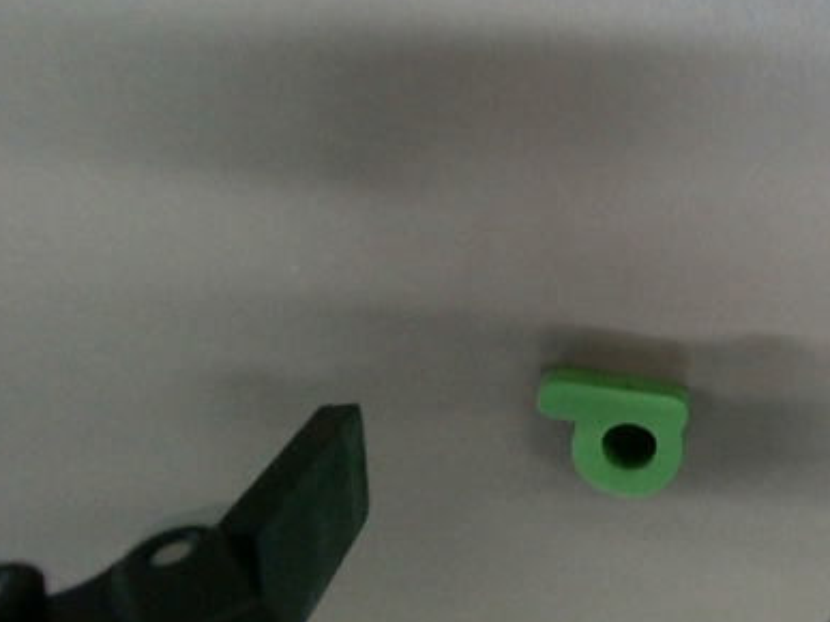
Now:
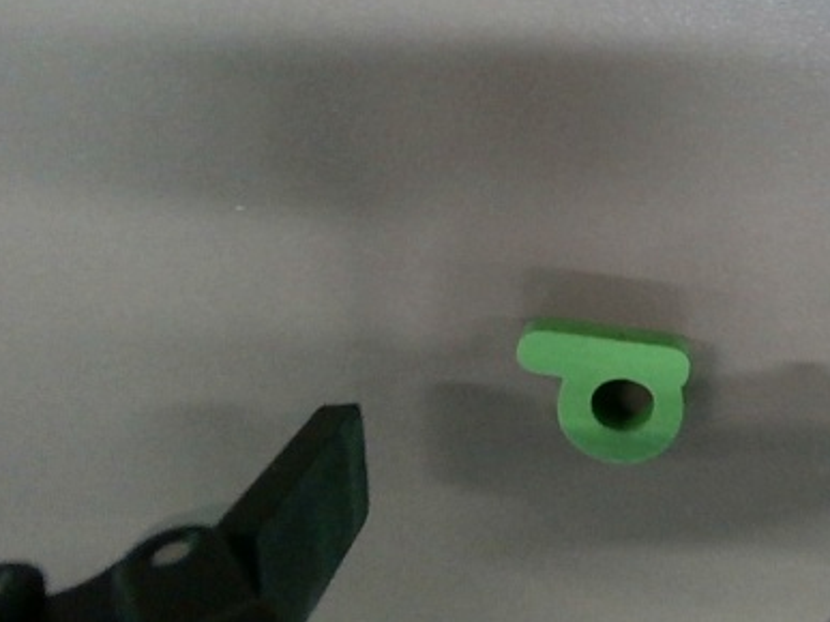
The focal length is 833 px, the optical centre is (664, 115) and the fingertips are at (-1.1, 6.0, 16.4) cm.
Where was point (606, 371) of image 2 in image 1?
[614, 416]
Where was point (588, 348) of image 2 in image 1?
[599, 396]
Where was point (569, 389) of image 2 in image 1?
[581, 431]
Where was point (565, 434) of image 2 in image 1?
[577, 469]
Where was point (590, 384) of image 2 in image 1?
[601, 428]
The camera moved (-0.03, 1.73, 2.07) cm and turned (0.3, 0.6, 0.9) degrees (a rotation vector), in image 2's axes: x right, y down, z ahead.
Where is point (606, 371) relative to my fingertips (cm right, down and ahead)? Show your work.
In image 1: (614, 416)
Lens distortion: small
Corrected for the turn = (614, 416) rotated by (-0.3, -0.6, -0.9) degrees = (610, 422)
Disparity in y = 422 − 371 = 51 px
Pixels from centre = 422 − 115 = 307 px
Depth = (focal length × move down − pixels from centre × move ahead) ÷ disparity = (833 × 1.73 − 307 × 2.07) ÷ 51 = (1441.09 − 635.49) ÷ 51 = 805.6 ÷ 51 = 15.8 cm
Right of the camera = (x − centre x) × depth ÷ focal length = (606 − 664) × 15.8 ÷ 833 = -1.1 cm
Down from the camera = (y − centre y) × depth ÷ focal length = (371 − 115) × 15.8 ÷ 833 = 4.9 cm
From the fingertips = (right, down, depth) − fingertips = (-1.1, 4.9, 15.8) − (-1.1, 6.0, 16.4) = (0.0, -1.1, -0.6) cm
Between the fingers? maybe
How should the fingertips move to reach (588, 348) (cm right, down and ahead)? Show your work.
In image 1: (599, 396)
Lens distortion: small
Corrected for the turn = (599, 396) rotated by (-0.3, -0.6, -0.9) degrees = (595, 402)
Disparity in y = 402 − 348 = 54 px
Pixels from centre = 402 − 115 = 287 px
Depth = (focal length × move down − pixels from centre × move ahead) ÷ disparity = (833 × 1.73 − 287 × 2.07) ÷ 54 = (1441.09 − 594.09) ÷ 54 = 847 ÷ 54 = 15.7 cm
Right of the camera = (x − centre x) × depth ÷ focal length = (588 − 664) × 15.7 ÷ 833 = -1.4 cm
Down from the camera = (y − centre y) × depth ÷ focal length = (348 − 115) × 15.7 ÷ 833 = 4.4 cm
From the fingertips = (right, down, depth) − fingertips = (-1.4, 4.4, 15.7) − (-1.1, 6.0, 16.4) = (-0.3, -1.6, -0.7) cm
Between the fingers? maybe
